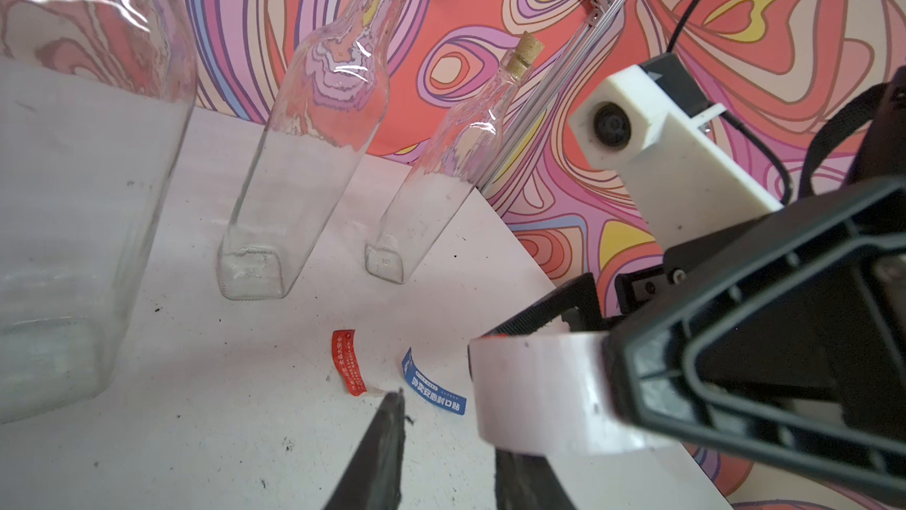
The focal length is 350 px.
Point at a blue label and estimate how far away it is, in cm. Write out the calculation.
Position in the image: (437, 395)
Opposite edges: (403, 360), (462, 414)
Apparent size = √((462 − 403)² + (414 − 360)²) = 80 px
Actual size ≈ 7.0 cm
Distance = focal length × actual size / apparent size = 350 × 7.0 / 80 = 30.6 cm
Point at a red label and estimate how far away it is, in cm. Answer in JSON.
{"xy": [344, 356], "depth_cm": 29.7}
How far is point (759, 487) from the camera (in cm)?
52.3
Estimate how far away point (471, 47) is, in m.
0.649
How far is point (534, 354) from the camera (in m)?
0.074
